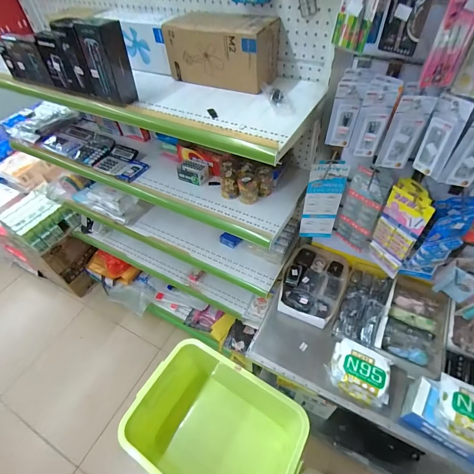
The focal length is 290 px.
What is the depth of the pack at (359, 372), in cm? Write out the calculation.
Opposite edges: (331, 359), (389, 387)
Physical span ≈ 17.8 cm
Span in pixels = sqrt((389 - 331)^2 + (387 - 359)^2) = 64 px
Distance from the camera = focal length * physical span / span in pixels = 290 * 17.8 / 64 = 80.7 cm
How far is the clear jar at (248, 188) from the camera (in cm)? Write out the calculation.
Opposite edges: (246, 172), (249, 204)
Physical span ≈ 10.0 cm
Span in pixels = sqrt((249 - 246)^2 + (204 - 172)^2) = 32 px
Distance from the camera = focal length * physical span / span in pixels = 290 * 10.0 / 32 = 90.6 cm
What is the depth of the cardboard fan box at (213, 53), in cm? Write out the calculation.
Opposite edges: (166, 53), (278, 53)
Physical span ≈ 30.8 cm
Span in pixels = 278 - 166 = 112 px
Distance from the camera = focal length * physical span / span in pixels = 290 * 30.8 / 112 = 79.8 cm
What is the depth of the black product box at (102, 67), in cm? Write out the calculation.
Opposite edges: (95, 18), (117, 105)
Physical span ≈ 22.2 cm
Span in pixels = sqrt((117 - 95)^2 + (105 - 18)^2) = 90 px
Distance from the camera = focal length * physical span / span in pixels = 290 * 22.2 / 90 = 71.5 cm
